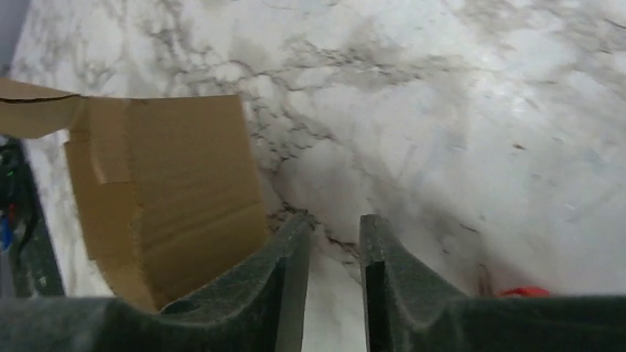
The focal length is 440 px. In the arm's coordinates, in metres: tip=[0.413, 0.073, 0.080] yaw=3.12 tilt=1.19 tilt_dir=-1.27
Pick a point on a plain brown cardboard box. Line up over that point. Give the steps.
Plain brown cardboard box: at (162, 171)
Where the gripper would land: (427, 228)
Error right in the image ≈ -0.068 m
Error up in the image ≈ 0.022 m
Image right, in the arm's axes = (cos(yaw), sin(yaw)) = (cos(3.12), sin(3.12)) = (-1.000, 0.022)
Image up, in the arm's axes = (-sin(yaw), cos(yaw)) = (-0.022, -1.000)
Move = error right · image right + error up · image up = -0.068 · (-1.000, 0.022) + 0.022 · (-0.022, -1.000) = (0.068, -0.023) m
New position = tip + move = (0.413, 0.073) + (0.068, -0.023) = (0.481, 0.050) m
Length of the move = √(0.068² + (-0.023)²) = 0.072 m
Lined up to begin with (within 0.02 m)? 0.072 ≥ 0.02, so no
